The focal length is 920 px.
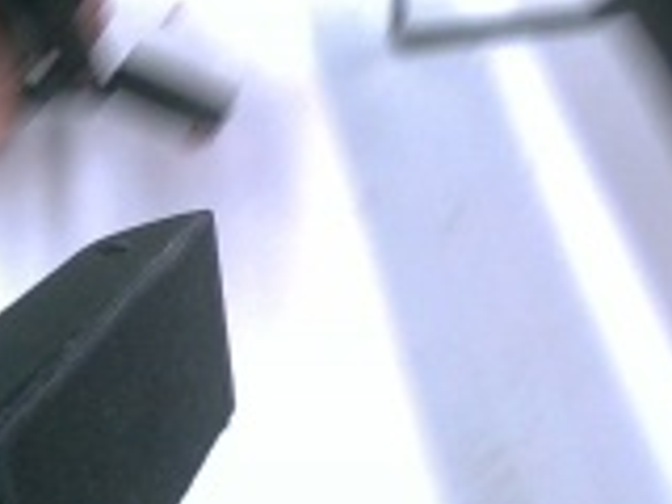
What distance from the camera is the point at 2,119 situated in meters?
0.42

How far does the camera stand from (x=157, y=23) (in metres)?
0.51

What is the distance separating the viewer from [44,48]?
38.2cm

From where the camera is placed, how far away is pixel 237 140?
0.45m
